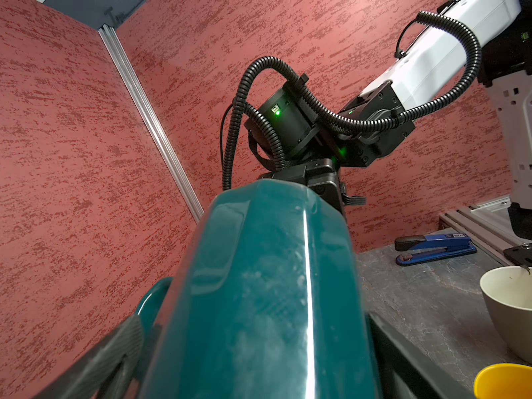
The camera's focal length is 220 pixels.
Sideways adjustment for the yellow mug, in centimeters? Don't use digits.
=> Twenty-seven centimetres right.
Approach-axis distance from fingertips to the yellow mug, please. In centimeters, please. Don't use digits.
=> Seven centimetres.
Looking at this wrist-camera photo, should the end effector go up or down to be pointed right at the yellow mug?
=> Down.
